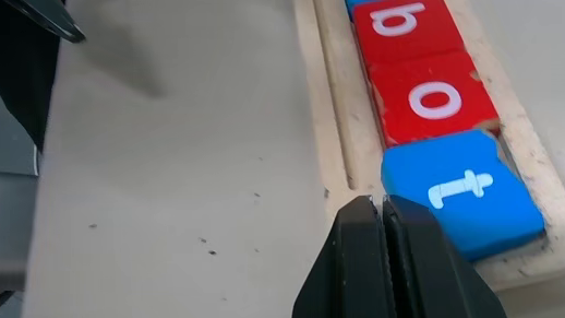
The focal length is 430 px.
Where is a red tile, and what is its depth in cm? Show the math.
Location: (408, 26)
Endpoints: (358, 39), (451, 18)
Span in pixels = √((451 − 358)² + (39 − 18)²) = 95 px
Actual span ≈ 3.1 cm
Distance from the camera = focal length × actual span / span in pixels = 430 × 3.1 / 95 = 14.0 cm
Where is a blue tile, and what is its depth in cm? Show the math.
Location: (456, 176)
Endpoints: (424, 141), (498, 252)
Span in pixels = √((498 − 424)² + (252 − 141)²) = 133 px
Actual span ≈ 3.2 cm
Distance from the camera = focal length × actual span / span in pixels = 430 × 3.2 / 133 = 10.3 cm
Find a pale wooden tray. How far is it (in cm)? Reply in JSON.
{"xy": [349, 150], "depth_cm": 12.3}
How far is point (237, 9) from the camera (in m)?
0.166
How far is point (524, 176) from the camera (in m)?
0.108
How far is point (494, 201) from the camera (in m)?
0.100
